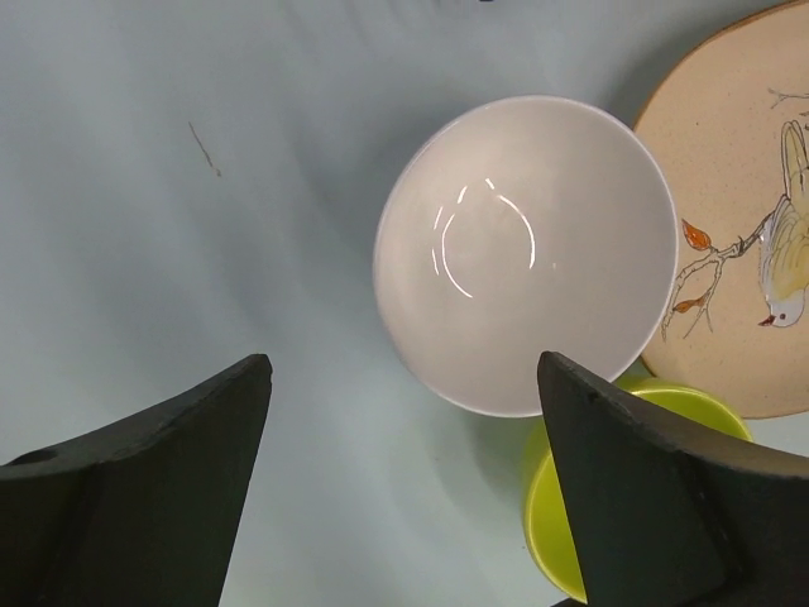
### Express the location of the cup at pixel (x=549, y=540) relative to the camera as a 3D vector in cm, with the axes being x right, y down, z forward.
6.6, 11.0, 23.1

